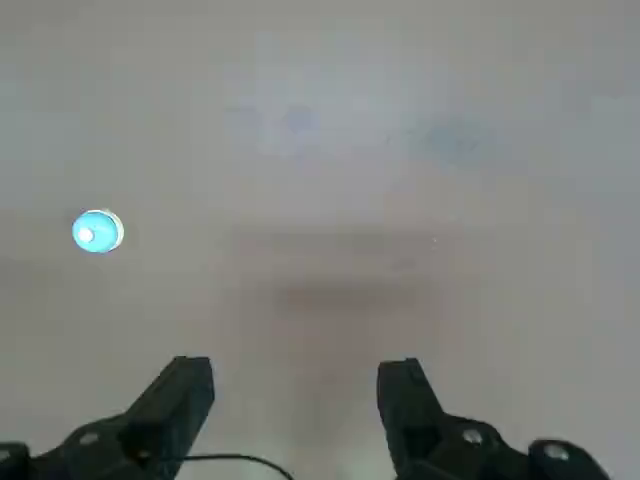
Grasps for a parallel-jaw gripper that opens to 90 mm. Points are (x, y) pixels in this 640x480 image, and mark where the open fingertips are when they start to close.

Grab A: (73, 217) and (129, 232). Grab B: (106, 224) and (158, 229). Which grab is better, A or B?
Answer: A

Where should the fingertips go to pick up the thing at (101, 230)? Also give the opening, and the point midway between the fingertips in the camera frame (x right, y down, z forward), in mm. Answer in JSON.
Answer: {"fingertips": [[89, 204], [112, 256]], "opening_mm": 81, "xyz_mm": [-324, -20, 561]}

